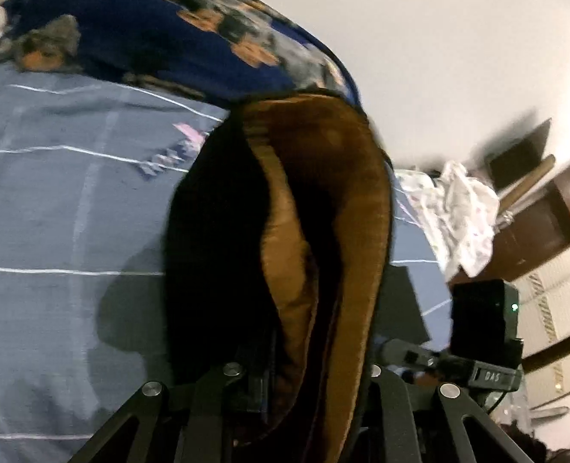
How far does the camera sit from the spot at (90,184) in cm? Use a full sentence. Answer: Looking through the camera, the spot at (90,184) is about 18.7 cm away.
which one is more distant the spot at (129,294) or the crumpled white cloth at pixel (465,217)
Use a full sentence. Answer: Between the spot at (129,294) and the crumpled white cloth at pixel (465,217), the greater distance from the camera belongs to the crumpled white cloth at pixel (465,217).
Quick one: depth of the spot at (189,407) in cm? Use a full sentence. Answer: The photo places the spot at (189,407) at a depth of 6.2 cm.
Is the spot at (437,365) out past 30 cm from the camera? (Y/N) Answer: N.
